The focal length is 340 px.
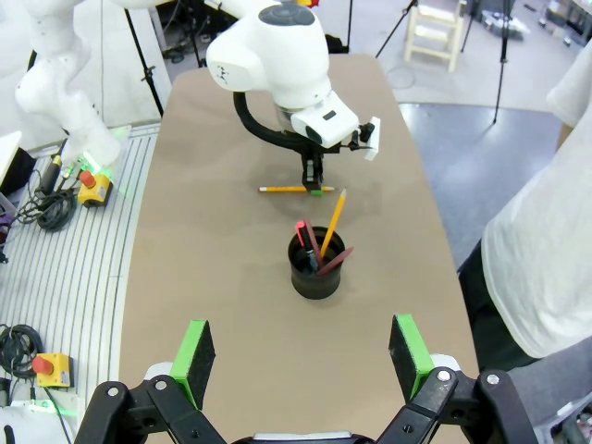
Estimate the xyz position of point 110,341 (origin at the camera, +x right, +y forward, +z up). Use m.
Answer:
(-0.418, 0.643, -0.244)

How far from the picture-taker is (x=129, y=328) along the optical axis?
52.6 centimetres

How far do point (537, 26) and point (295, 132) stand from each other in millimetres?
5051

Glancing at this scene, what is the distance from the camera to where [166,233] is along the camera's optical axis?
62.1cm

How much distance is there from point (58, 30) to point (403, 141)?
842 millimetres

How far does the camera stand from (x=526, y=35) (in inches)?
114.27

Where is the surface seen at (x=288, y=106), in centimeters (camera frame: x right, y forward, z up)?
(-1.4, 45.0, 17.6)

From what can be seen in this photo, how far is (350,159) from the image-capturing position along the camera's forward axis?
69.2 cm

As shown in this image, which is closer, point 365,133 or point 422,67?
point 365,133

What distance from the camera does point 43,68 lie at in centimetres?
56.0

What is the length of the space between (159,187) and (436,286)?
0.584 metres

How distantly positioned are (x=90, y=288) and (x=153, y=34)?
5.537 feet

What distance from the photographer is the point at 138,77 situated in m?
1.769

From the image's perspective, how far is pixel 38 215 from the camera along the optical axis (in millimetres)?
783

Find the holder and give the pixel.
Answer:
(316, 268)

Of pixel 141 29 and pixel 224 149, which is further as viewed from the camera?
pixel 141 29

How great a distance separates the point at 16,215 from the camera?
2.623 ft

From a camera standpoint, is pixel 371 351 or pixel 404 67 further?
pixel 404 67
